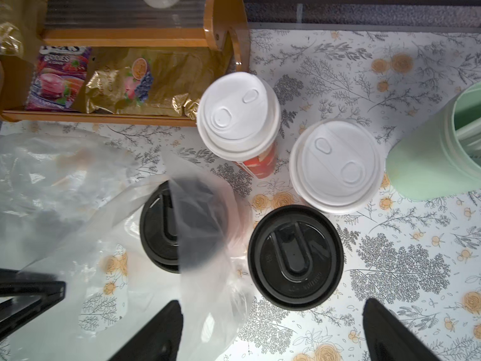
**Seen through the back of a slide of this image, which side holds the white-lidded cup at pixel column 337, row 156, right or left? Format: JSON**
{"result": "left"}

**Swiping the white-lidded cup away from the gripper: left or right, from the camera's view? Format: JSON**
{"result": "right"}

**If y grows downward from the top of the photo, does the white-lidded cup have a bigger y than the black lid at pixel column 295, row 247? Format: JSON**
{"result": "no"}

